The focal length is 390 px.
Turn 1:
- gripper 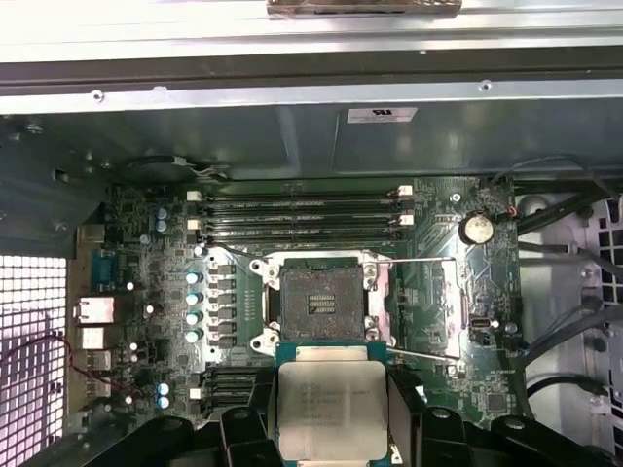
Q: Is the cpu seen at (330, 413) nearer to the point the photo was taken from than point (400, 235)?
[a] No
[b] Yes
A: [b]
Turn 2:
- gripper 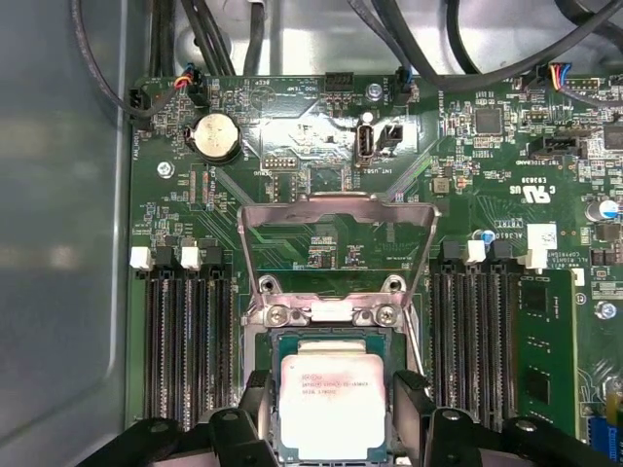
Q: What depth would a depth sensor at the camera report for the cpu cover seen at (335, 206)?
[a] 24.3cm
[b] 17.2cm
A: [b]
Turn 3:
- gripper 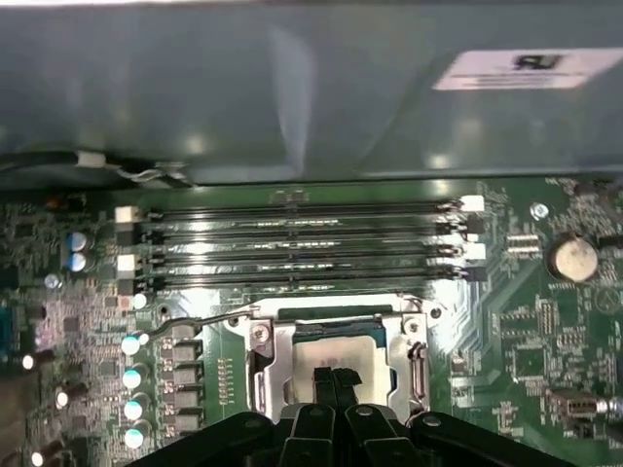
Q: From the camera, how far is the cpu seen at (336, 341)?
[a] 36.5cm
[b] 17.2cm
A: [b]
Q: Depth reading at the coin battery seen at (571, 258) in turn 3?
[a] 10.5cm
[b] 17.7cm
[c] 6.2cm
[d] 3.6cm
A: [b]
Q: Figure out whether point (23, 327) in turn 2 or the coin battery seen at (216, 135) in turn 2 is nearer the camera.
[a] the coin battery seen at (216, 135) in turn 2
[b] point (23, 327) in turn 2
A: [b]
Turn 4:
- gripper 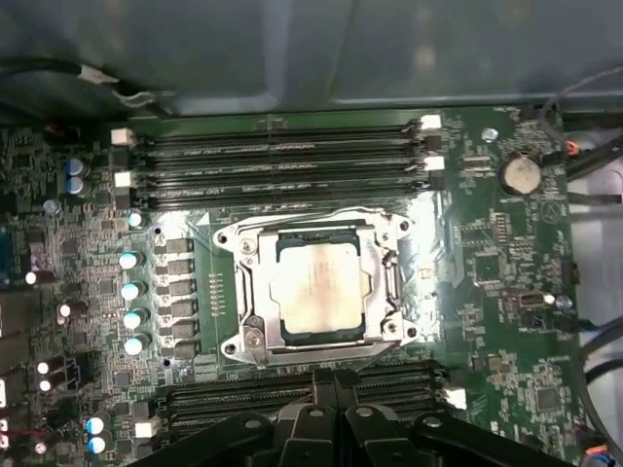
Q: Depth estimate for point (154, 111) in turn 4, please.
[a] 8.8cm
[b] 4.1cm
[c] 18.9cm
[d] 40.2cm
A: [c]
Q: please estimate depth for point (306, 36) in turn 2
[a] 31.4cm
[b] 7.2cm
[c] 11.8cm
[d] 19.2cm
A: [d]
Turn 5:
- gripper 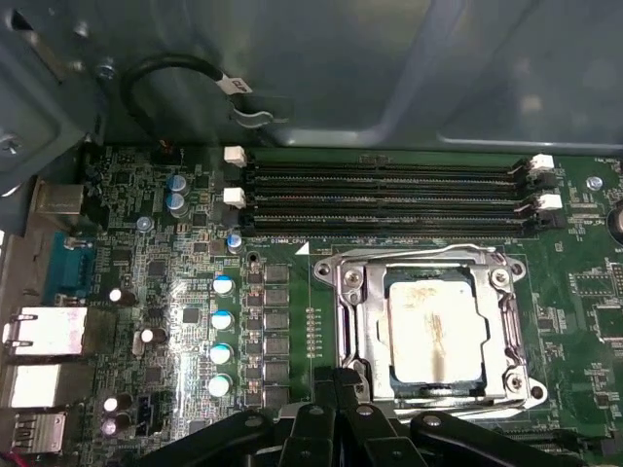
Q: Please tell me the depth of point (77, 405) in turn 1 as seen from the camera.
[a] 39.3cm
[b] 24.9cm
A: [b]
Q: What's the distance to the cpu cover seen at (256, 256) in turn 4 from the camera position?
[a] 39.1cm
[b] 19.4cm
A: [b]
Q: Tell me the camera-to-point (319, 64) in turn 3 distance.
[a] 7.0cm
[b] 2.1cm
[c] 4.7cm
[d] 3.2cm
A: [a]
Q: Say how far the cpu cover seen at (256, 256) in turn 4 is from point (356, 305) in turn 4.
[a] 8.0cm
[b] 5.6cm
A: [b]
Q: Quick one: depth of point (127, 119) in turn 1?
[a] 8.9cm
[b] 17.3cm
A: [b]
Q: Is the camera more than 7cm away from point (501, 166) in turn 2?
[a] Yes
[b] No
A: [a]
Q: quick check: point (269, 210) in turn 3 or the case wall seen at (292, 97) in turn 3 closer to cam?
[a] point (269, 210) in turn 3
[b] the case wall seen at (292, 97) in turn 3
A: [b]
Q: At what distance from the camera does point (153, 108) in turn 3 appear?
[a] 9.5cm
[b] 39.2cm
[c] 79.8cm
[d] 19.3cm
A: [a]
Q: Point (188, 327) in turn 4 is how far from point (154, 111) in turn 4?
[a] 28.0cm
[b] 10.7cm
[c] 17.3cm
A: [b]
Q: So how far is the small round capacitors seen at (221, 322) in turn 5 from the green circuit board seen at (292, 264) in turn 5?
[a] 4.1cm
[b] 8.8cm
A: [a]
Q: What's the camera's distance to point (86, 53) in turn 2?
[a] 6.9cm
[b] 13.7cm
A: [b]
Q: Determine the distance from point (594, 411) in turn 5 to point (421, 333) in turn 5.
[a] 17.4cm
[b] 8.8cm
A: [b]
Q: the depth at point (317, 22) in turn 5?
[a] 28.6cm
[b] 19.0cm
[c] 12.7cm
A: [c]
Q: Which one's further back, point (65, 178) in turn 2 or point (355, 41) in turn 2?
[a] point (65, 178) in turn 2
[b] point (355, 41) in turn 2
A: [b]
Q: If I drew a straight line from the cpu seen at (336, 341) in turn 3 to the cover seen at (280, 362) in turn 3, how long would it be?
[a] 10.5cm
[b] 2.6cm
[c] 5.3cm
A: [b]
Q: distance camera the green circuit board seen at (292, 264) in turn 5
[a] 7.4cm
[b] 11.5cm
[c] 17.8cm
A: [c]
